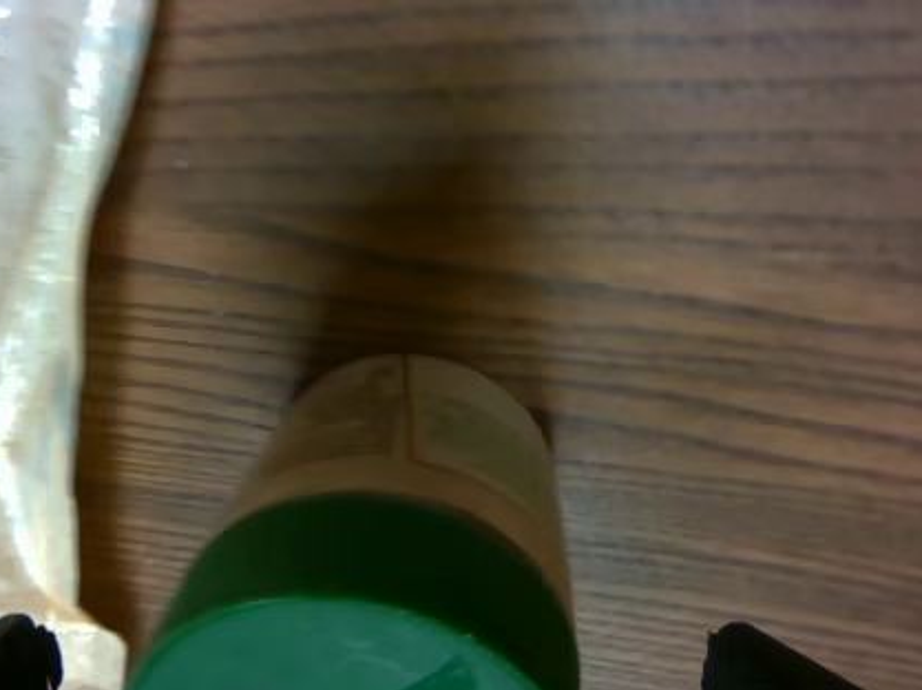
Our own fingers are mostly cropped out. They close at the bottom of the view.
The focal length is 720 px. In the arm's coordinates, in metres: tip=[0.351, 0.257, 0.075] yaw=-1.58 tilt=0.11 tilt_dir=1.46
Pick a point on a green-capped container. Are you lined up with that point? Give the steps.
Green-capped container: at (359, 671)
Going straight down, the gripper lands at: (392, 658)
Gap right in the image ≈ -0.003 m
Gap up in the image ≈ 0.004 m
Image right, in the arm's axes = (cos(yaw), sin(yaw)) = (cos(-1.58), sin(-1.58)) = (-0.009, -1.000)
Image up, in the arm's axes = (-sin(yaw), cos(yaw)) = (1.000, -0.009)
Move = gap right × image right + gap up × image up = -0.003 × (-0.009, -1.000) + 0.004 × (1.000, -0.009) = (0.004, 0.003) m
Goal = tip + move = (0.351, 0.257) + (0.004, 0.003) = (0.355, 0.260) m
Distance to move = √(0.004² + 0.003²) = 0.005 m
Lined up (within 0.02 m)? 0.005 < 0.02, so yes
